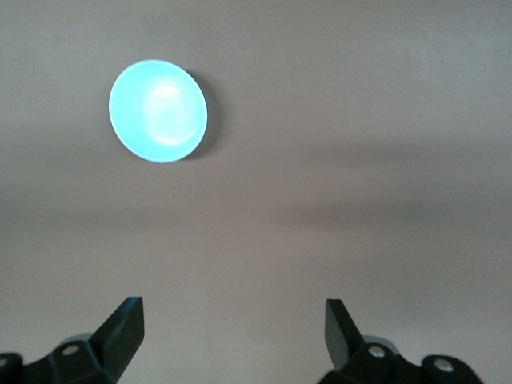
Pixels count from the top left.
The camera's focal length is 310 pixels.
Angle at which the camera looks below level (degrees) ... 73
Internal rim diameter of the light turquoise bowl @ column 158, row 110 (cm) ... 11.3
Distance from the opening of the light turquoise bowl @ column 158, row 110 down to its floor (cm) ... 3.4
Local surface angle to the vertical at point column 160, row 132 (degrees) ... 85
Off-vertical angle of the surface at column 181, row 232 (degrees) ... 90
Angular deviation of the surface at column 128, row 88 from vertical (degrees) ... 46
